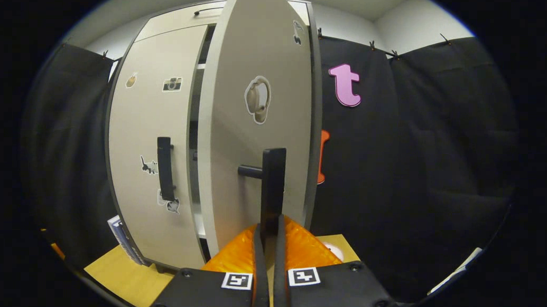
depth to the spot at pixel (x=321, y=217): 76 cm
distance camera to the spot at pixel (x=382, y=139): 74 cm
depth of the spot at pixel (x=153, y=172): 23 cm
